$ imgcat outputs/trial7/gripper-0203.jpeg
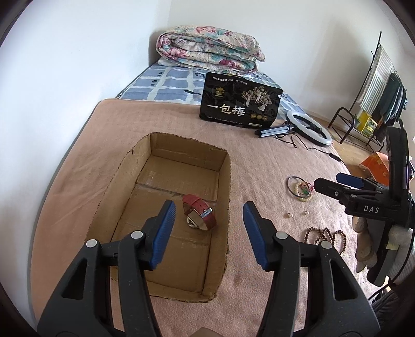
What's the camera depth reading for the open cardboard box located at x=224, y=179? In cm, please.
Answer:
27.9
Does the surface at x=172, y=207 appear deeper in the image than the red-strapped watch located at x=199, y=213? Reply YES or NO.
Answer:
NO
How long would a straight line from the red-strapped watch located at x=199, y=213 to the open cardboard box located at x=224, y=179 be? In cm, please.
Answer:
8.8
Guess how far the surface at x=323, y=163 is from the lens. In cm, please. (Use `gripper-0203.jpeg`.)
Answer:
46.5
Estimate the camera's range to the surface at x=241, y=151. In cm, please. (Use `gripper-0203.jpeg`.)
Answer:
41.1
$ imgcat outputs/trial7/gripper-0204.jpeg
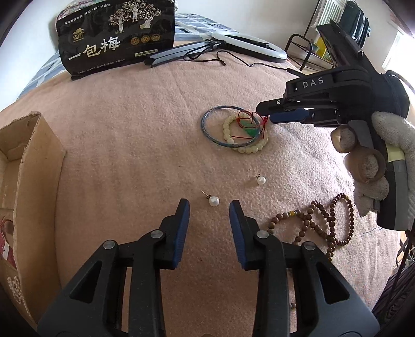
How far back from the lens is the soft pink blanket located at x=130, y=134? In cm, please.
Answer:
16.1
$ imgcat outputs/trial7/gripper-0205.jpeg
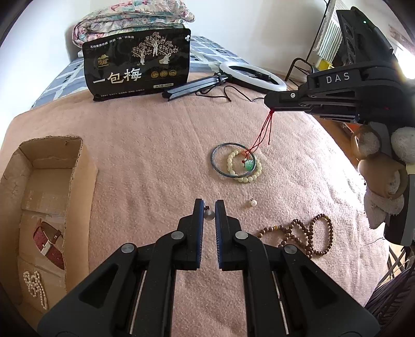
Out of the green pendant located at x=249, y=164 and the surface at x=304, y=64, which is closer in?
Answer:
green pendant located at x=249, y=164
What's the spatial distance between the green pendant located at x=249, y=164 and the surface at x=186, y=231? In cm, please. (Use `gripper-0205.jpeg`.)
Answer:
18.6
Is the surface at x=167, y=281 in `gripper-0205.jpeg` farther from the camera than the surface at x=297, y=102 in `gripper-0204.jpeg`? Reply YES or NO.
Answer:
NO
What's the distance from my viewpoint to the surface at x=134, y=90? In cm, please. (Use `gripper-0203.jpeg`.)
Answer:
58.6
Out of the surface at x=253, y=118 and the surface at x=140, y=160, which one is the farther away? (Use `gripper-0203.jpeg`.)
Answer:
surface at x=253, y=118
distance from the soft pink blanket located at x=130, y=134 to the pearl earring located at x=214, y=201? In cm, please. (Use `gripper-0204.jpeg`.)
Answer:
11.5
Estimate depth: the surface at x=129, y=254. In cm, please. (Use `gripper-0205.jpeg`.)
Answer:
6.1
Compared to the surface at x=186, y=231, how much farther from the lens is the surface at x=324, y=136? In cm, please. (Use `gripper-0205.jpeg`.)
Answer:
28.1
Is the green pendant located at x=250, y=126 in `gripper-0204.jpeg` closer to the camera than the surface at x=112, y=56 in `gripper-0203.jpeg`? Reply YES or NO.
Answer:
YES
